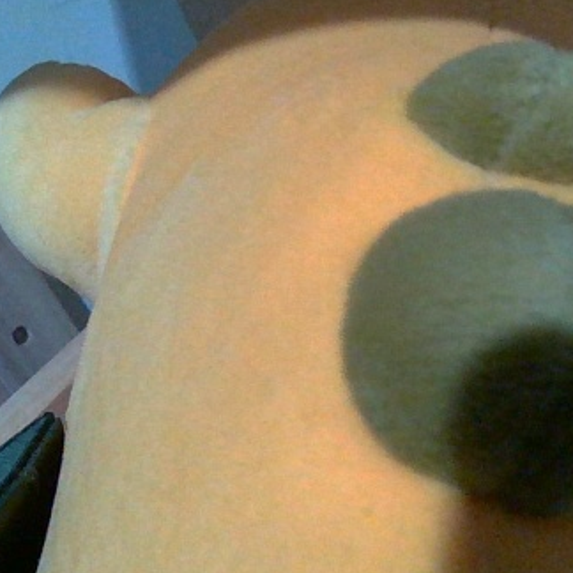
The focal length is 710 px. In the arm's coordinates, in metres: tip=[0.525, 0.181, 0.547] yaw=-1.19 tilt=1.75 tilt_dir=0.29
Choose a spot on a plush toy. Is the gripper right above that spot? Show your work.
Plush toy: at (400, 418)
Spot straight below the gripper: (347, 441)
Gap right in the picture ≈ 0.011 m
Gap up in the picture ≈ -0.037 m (as if seen from straight overhead; perspective puts the point's pixel above the landing spot)
Picture right, in the arm's axes = (cos(yaw), sin(yaw)) = (cos(-1.19), sin(-1.19)) = (0.372, -0.928)
Picture up, in the arm's axes = (-sin(yaw), cos(yaw)) = (0.928, 0.372)
Move = gap right × picture right + gap up × picture up = 0.011 × (0.372, -0.928) + (-0.037) × (0.928, 0.372) = (-0.030, -0.024) m
New position = tip + move = (0.525, 0.181) + (-0.030, -0.024) = (0.495, 0.157) m
Distance to move = √((-0.030)² + (-0.024)²) = 0.038 m
Lined up (within 0.02 m)? 0.038 ≥ 0.02, so no
